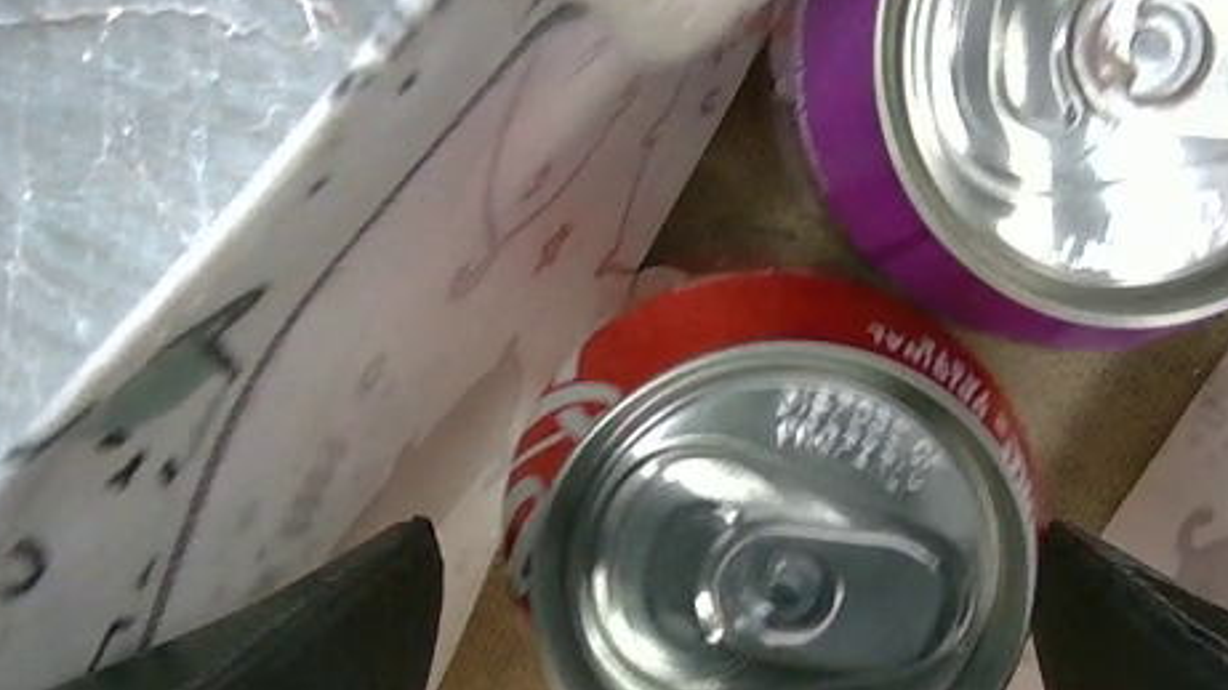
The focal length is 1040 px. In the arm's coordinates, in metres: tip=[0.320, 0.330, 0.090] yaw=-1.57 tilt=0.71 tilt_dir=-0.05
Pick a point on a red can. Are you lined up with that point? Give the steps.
Red can: at (784, 576)
Going straight down, the gripper lands at: (730, 557)
Error right in the picture ≈ 0.004 m
Error up in the picture ≈ 0.010 m
Picture right, in the arm's axes = (cos(yaw), sin(yaw)) = (cos(-1.57), sin(-1.57)) = (0.001, -1.000)
Picture up, in the arm's axes = (-sin(yaw), cos(yaw)) = (1.000, 0.001)
Move = error right * picture right + error up * picture up = 0.004 * (0.001, -1.000) + 0.010 * (1.000, 0.001) = (0.010, -0.004) m
Target = tip + move = (0.320, 0.330) + (0.010, -0.004) = (0.330, 0.326) m
Length of the move = sqrt(0.010^2 + (-0.004)^2) = 0.011 m
Lined up (within 0.02 m)? 0.011 < 0.02, so yes
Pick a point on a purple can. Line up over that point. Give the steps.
Purple can: at (1144, 51)
Going straight down, the gripper lands at: (730, 557)
Error right in the picture ≈ 0.039 m
Error up in the picture ≈ 0.063 m
Picture right, in the arm's axes = (cos(yaw), sin(yaw)) = (cos(-1.57), sin(-1.57)) = (0.001, -1.000)
Picture up, in the arm's axes = (-sin(yaw), cos(yaw)) = (1.000, 0.001)
Move = error right * picture right + error up * picture up = 0.039 * (0.001, -1.000) + 0.063 * (1.000, 0.001) = (0.063, -0.039) m
Target = tip + move = (0.320, 0.330) + (0.063, -0.039) = (0.383, 0.291) m
Length of the move = sqrt(0.063^2 + (-0.039)^2) = 0.074 m
Lined up to begin with (within 0.02 m)? 0.074 >= 0.02, so no
